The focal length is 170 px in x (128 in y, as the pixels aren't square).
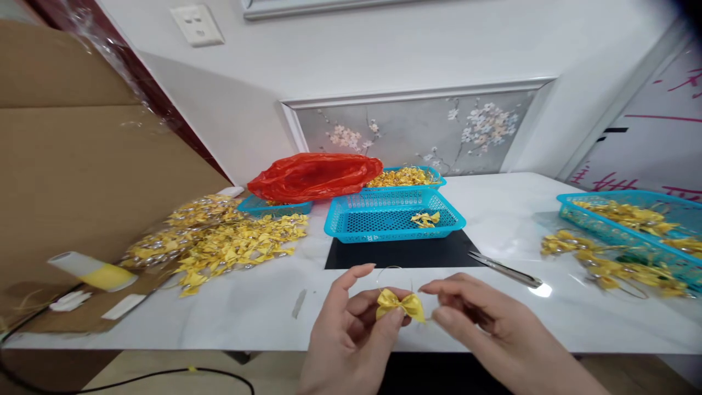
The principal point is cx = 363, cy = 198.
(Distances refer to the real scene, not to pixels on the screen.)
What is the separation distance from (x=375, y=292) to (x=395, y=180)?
43.4cm

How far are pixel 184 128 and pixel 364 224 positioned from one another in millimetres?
709

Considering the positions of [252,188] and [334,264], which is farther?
[252,188]

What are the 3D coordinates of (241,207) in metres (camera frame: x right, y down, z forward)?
(-0.343, 0.034, 0.492)

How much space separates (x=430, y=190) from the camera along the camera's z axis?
1.611 feet

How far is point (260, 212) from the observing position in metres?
0.501

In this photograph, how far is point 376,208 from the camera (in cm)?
50.2

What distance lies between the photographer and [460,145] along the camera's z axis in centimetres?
61.2

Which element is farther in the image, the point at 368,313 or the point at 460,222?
the point at 460,222

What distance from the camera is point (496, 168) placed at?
66.4cm

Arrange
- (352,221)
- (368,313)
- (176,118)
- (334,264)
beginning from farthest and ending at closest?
(176,118) → (352,221) → (334,264) → (368,313)

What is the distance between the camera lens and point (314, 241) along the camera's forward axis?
40.3cm

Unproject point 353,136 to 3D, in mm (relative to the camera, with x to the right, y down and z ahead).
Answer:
(-34, -277, 595)

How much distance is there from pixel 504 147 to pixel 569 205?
34.9 cm

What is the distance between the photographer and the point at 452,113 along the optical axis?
1.776ft

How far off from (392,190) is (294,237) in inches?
12.13

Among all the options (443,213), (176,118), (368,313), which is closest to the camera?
(368,313)

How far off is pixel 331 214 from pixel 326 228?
2.08 inches

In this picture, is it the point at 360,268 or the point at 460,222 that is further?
the point at 460,222

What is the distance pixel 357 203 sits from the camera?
0.507 m

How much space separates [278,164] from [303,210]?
180 millimetres

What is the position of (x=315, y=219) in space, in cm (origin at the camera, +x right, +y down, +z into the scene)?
(-13.3, 7.8, 48.2)

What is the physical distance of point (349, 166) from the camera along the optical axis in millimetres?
543
